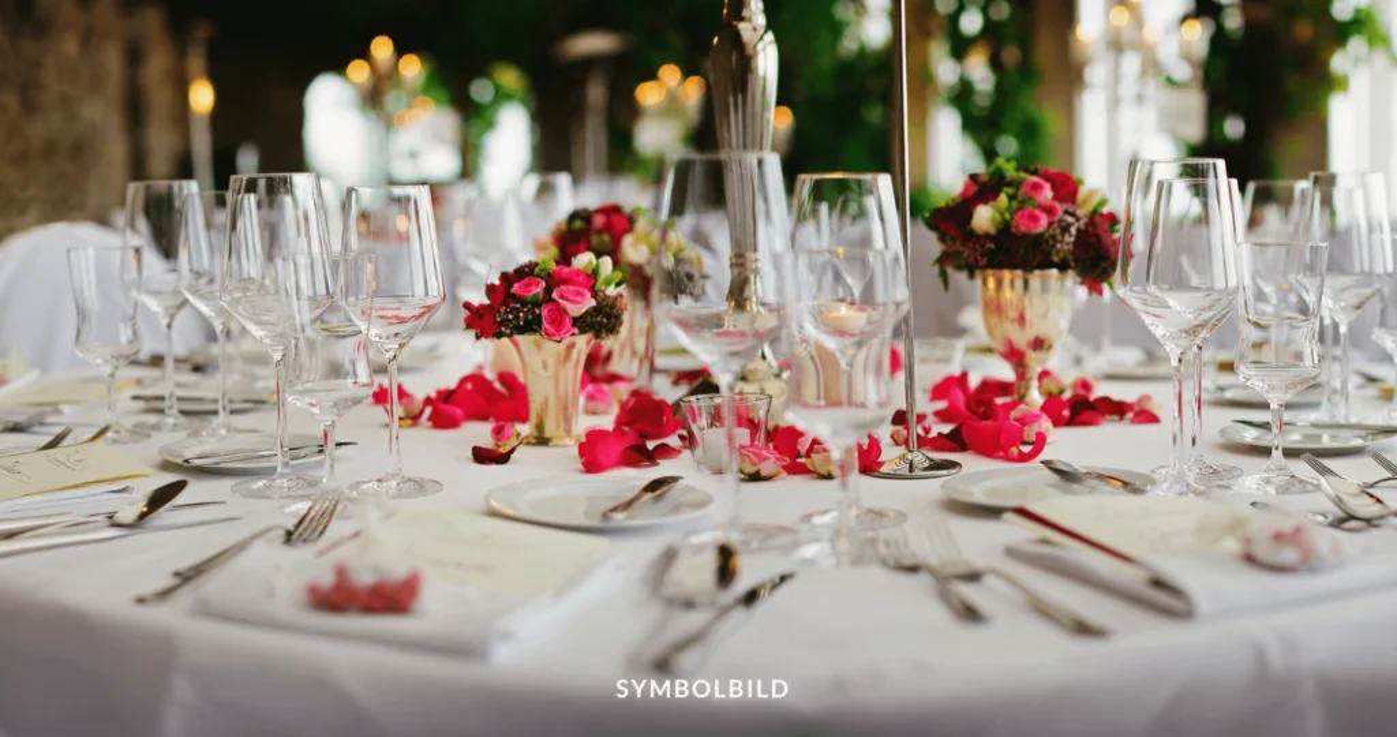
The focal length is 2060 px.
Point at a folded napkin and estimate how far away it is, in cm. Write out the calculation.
Pixel: (419, 629)
Edge pixels: (197, 597), (607, 587)
Size in pixels = √((607 - 197)² + (597 - 587)²) = 410 px
Real size ≈ 22.1 cm
Depth = focal length × real size / size in pixels = 2060 × 22.1 / 410 = 111.0 cm
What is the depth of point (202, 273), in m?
1.759
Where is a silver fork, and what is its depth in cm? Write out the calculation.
Pixel: (291, 539)
Edge pixels: (135, 602), (339, 508)
Size in pixels = √((339 - 135)² + (602 - 508)²) = 225 px
Real size ≈ 13.9 cm
Depth = focal length × real size / size in pixels = 2060 × 13.9 / 225 = 127.3 cm
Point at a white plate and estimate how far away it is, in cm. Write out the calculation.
Pixel: (594, 501)
Edge pixels: (484, 501), (711, 507)
Size in pixels = √((711 - 484)² + (507 - 501)²) = 227 px
Real size ≈ 14.7 cm
Depth = focal length × real size / size in pixels = 2060 × 14.7 / 227 = 133.4 cm
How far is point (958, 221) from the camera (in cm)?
179.4
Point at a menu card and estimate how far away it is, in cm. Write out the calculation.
Pixel: (484, 550)
Edge pixels: (359, 535), (594, 564)
Size in pixels = √((594 - 359)² + (564 - 535)²) = 237 px
Real size ≈ 13.7 cm
Depth = focal length × real size / size in pixels = 2060 × 13.7 / 237 = 119.1 cm
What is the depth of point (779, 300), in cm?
121.5
